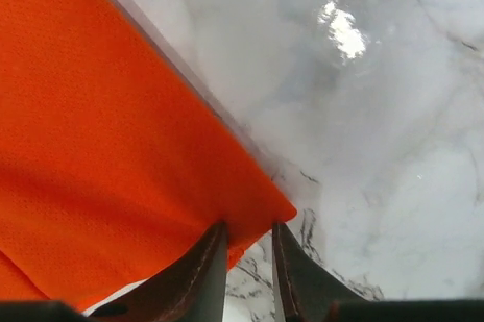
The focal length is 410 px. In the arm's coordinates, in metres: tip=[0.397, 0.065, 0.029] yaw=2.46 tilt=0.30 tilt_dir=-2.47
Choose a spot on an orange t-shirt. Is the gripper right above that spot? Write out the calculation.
Orange t-shirt: at (80, 167)
Spot straight below the gripper: (248, 219)
Gap right in the picture ~ -0.056 m
Gap up in the picture ~ 0.026 m
Picture right, in the arm's axes = (cos(yaw), sin(yaw)) = (cos(2.46), sin(2.46)) = (-0.777, 0.630)
Picture up, in the arm's axes = (-sin(yaw), cos(yaw)) = (-0.630, -0.777)
Move = gap right * picture right + gap up * picture up = -0.056 * (-0.777, 0.630) + 0.026 * (-0.630, -0.777) = (0.027, -0.055) m
New position = tip + move = (0.397, 0.065) + (0.027, -0.055) = (0.424, 0.010) m
Distance to move = sqrt(0.027**2 + (-0.055)**2) = 0.061 m
Lined up (within 0.02 m)? 0.061 >= 0.02, so no
